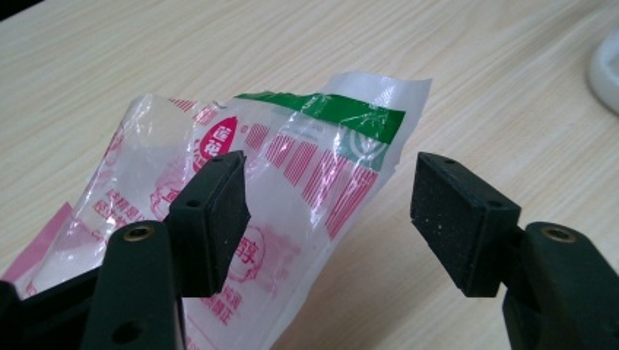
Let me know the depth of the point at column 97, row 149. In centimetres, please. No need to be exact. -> 22 centimetres
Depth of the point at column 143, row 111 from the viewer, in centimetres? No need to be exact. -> 14 centimetres
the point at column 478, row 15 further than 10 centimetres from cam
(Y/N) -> Y
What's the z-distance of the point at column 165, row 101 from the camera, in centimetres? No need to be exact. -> 15 centimetres
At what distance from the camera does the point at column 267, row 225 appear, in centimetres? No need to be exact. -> 11 centimetres
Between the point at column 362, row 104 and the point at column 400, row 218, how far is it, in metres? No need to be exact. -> 0.07 metres
